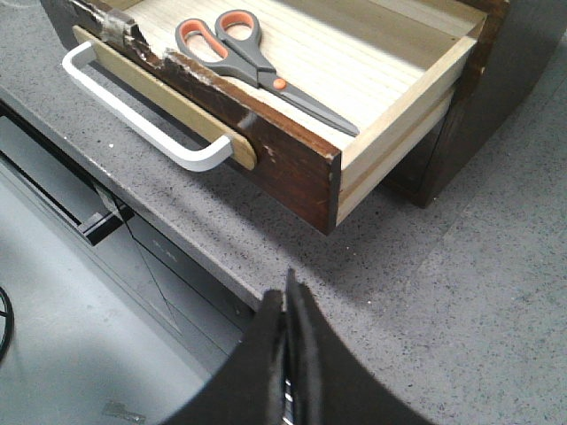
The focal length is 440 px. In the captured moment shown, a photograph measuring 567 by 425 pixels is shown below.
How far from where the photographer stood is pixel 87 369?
3.903ft

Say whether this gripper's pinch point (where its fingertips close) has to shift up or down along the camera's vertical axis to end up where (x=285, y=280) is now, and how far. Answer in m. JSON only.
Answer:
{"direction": "down", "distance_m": 0.036}

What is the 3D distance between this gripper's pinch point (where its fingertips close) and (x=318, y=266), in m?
0.27

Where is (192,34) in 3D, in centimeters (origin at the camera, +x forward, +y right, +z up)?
(39.7, -8.0, 15.1)

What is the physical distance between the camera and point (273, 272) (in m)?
0.39

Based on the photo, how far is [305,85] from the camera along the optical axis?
0.36 m

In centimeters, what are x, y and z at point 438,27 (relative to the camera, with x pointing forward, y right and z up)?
(39.0, 14.0, 15.5)

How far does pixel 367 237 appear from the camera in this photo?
0.41 m

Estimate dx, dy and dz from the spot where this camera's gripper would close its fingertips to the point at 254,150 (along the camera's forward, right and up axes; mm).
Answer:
(159, -19, 64)

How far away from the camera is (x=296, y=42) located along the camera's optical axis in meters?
0.39

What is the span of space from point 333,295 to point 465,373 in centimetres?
11.4

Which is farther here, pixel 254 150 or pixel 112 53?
pixel 112 53

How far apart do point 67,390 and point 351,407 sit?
1321mm

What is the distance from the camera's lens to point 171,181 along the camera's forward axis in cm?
44.9

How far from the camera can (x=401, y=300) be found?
1.208 ft

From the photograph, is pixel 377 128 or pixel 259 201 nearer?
pixel 377 128

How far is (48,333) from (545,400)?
1288 millimetres

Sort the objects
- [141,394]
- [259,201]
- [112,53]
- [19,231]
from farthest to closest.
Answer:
[19,231]
[141,394]
[259,201]
[112,53]

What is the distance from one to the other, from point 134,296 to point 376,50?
111.5cm

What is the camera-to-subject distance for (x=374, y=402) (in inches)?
2.56

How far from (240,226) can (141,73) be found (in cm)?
16.7

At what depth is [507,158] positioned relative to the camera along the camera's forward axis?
467mm

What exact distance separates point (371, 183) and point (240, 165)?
0.303 feet

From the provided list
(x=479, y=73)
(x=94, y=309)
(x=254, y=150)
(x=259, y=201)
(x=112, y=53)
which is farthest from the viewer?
(x=94, y=309)

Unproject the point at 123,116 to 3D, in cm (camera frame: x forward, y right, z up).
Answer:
(30.0, -10.7, 5.9)

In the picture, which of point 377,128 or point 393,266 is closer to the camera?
point 377,128

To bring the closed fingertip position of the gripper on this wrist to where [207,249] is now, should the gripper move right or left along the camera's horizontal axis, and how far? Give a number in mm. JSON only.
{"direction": "left", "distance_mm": 70}
